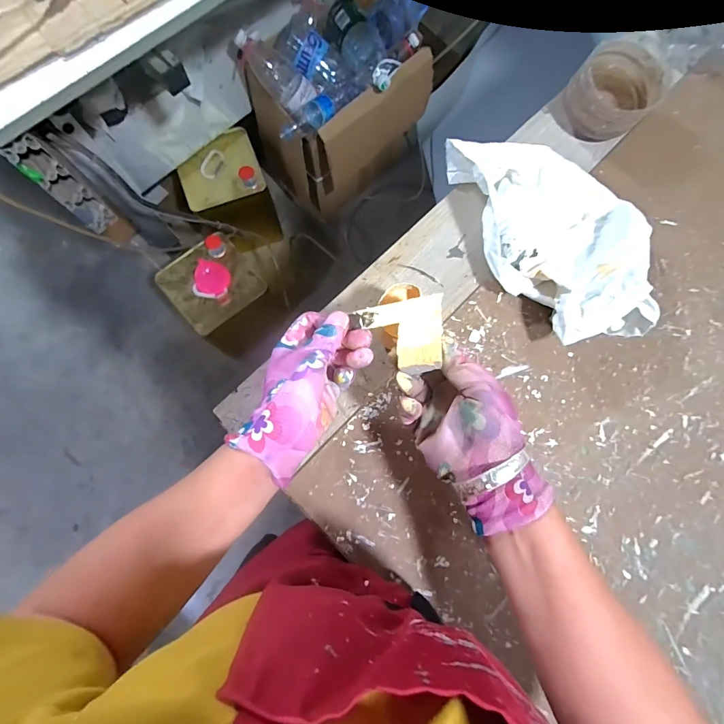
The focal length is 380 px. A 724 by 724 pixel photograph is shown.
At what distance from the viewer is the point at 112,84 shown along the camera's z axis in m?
0.874

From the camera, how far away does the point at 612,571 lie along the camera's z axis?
396mm

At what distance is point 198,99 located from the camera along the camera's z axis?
1.026 m

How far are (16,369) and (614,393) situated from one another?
184.4 centimetres

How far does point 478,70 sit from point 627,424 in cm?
152.0

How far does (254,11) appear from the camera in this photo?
101.1cm

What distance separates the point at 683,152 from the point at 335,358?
0.541 m

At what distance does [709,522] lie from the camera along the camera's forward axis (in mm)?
409

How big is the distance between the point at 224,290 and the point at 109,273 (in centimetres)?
63.4

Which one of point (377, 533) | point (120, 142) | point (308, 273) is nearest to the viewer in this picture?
point (377, 533)

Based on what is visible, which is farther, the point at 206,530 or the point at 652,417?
the point at 652,417

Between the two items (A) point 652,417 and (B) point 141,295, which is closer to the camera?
(A) point 652,417

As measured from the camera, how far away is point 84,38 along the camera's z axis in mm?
560

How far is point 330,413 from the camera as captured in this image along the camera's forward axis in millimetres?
346

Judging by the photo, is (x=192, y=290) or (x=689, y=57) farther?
(x=192, y=290)

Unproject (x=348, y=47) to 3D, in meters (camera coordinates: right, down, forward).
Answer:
(-0.036, -0.853, 1.043)

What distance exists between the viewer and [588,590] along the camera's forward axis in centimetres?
24.7

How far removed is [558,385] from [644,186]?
0.298 meters

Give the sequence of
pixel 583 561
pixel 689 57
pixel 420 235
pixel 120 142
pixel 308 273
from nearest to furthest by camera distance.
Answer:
pixel 583 561 < pixel 420 235 < pixel 689 57 < pixel 120 142 < pixel 308 273

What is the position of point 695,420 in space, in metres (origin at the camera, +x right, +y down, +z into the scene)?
(0.375, 0.066, 0.432)

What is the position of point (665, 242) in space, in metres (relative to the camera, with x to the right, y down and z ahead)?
(0.382, -0.150, 0.484)

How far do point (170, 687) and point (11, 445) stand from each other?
167.4 centimetres

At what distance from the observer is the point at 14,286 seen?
1496mm
